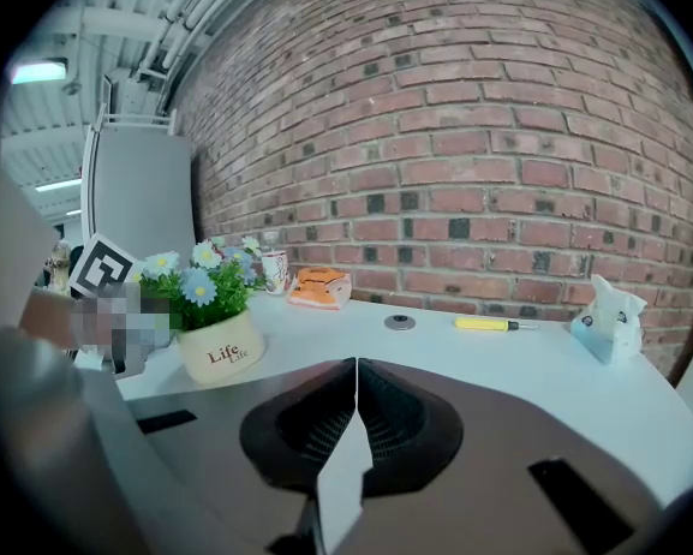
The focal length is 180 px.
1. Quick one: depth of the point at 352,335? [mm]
It's roughly 306 millimetres from the lens.
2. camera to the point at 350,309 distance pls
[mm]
I'd estimate 403 millimetres.
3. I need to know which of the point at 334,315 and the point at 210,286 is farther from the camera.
That's the point at 334,315.
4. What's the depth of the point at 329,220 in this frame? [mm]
The depth is 458 millimetres.
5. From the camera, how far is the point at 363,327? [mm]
Maybe 329 millimetres.
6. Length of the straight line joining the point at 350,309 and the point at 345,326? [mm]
That's roughly 70 millimetres.
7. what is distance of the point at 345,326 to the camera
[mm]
Around 337 millimetres.
